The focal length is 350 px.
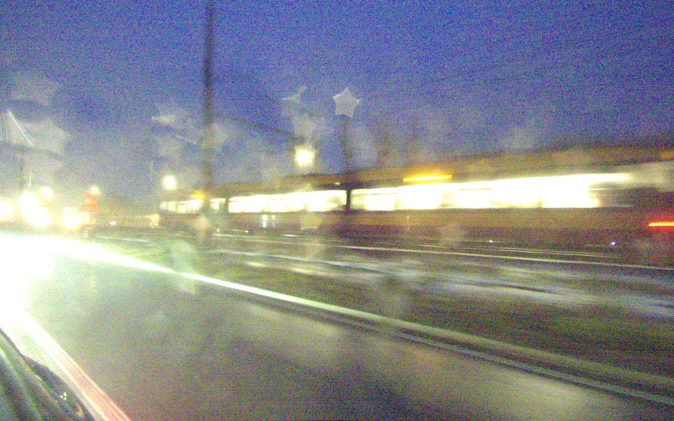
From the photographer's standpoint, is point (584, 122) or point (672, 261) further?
point (584, 122)

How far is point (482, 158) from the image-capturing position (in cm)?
1367

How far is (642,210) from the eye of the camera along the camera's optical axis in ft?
34.3

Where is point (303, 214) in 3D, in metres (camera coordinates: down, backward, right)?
(0.28, -19.83, -1.61)

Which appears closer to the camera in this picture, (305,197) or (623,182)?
(623,182)

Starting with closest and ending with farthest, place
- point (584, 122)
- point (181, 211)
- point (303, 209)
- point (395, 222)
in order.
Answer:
1. point (584, 122)
2. point (395, 222)
3. point (303, 209)
4. point (181, 211)

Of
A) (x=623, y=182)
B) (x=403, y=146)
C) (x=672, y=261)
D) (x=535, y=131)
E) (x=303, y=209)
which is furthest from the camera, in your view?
(x=403, y=146)

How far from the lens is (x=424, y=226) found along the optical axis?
15056mm

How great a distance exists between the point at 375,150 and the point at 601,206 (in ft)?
178

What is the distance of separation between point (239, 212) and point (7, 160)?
56.9 feet

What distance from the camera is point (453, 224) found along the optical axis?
1423 cm

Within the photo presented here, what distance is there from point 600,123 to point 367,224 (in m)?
9.63

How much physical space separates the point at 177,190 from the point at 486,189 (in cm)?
2658

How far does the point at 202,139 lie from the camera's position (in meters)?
16.7

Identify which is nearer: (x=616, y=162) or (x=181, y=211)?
(x=616, y=162)

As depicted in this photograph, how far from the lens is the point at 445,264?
8972 mm

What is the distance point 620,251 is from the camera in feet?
33.7

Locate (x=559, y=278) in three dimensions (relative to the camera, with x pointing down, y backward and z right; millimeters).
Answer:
(1384, -7251, 4704)

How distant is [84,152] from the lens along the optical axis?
2153 centimetres

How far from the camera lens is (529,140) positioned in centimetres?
1253

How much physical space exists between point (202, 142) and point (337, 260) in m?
10.0

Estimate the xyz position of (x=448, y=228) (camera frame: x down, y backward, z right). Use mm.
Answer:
(771, -14313, 4782)

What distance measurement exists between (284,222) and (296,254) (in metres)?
8.99
